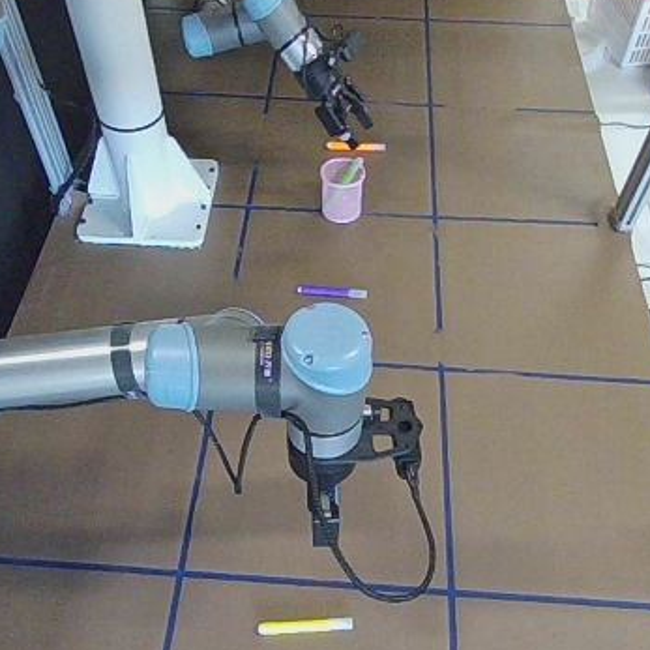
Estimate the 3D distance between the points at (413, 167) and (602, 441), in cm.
75.5
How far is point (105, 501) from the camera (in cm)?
109.0
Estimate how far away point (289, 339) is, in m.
0.57
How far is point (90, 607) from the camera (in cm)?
99.6
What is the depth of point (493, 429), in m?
1.17
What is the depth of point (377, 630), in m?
0.98
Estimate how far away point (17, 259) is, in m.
1.52
